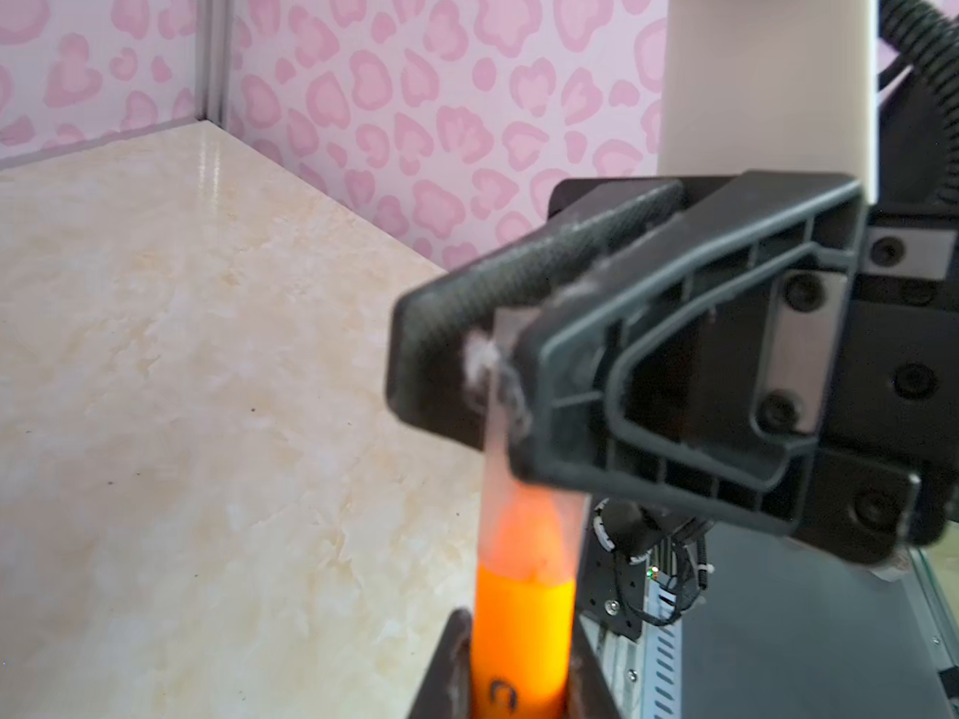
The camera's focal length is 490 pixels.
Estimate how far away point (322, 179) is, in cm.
79.2
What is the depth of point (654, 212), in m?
0.094
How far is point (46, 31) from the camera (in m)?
0.526
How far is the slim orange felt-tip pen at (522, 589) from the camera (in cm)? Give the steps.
Actual size ≈ 1.5 cm
Edges: (475, 586), (574, 593)
Apparent size = √((574 − 475)² + (593 − 586)²) = 99 px
Depth = focal length × actual size / apparent size = 490 × 1.5 / 99 = 7.4 cm
